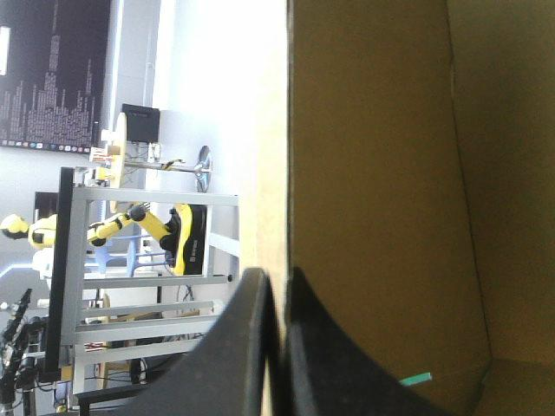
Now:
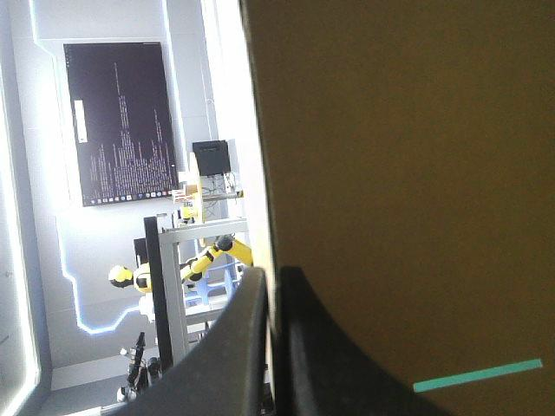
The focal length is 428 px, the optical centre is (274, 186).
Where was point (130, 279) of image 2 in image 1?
[25, 232]
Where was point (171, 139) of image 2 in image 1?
[100, 95]
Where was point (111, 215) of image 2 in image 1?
[15, 160]
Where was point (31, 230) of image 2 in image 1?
out of view
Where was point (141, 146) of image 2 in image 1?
[66, 94]
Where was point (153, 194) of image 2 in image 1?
[67, 148]
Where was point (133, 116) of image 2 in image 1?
[63, 60]
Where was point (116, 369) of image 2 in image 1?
out of view
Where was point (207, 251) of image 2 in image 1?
[117, 218]
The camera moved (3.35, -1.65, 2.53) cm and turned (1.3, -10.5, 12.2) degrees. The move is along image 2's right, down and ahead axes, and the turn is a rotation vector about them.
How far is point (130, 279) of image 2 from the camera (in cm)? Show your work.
In image 1: (25, 232)
Lens distortion: small
Corrected for the turn = (25, 232) rotated by (-1.3, 10.5, -12.2) degrees = (134, 278)
Shift in x = 134 − 130 = 4 px, too small to triangulate
Depth ≈ 350.5 cm
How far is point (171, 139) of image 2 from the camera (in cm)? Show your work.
In image 1: (100, 95)
Lens distortion: small
Corrected for the turn = (100, 95) rotated by (-1.3, 10.5, -12.2) degrees = (173, 138)
Shift in x = 173 − 171 = 2 px, too small to triangulate
Depth ≈ 565.7 cm
